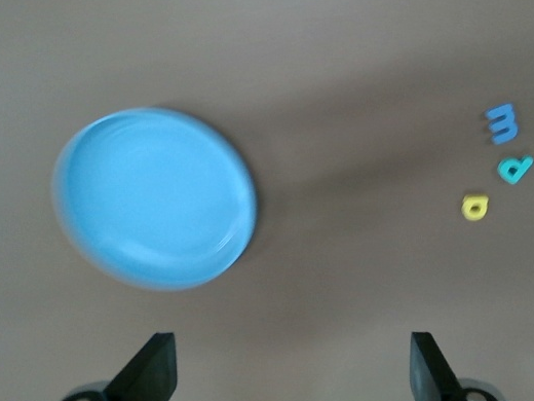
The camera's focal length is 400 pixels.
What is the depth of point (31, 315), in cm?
48.5
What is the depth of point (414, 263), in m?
0.46
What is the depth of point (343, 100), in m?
0.39
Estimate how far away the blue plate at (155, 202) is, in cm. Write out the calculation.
Actual size ≈ 19.7 cm
Edge pixels: (85, 128), (226, 269)
Size in the image = sqrt((226 - 85)^2 + (269 - 128)^2) = 199 px
Depth = focal length * actual size / size in the image = 400 * 19.7 / 199 = 39.6 cm
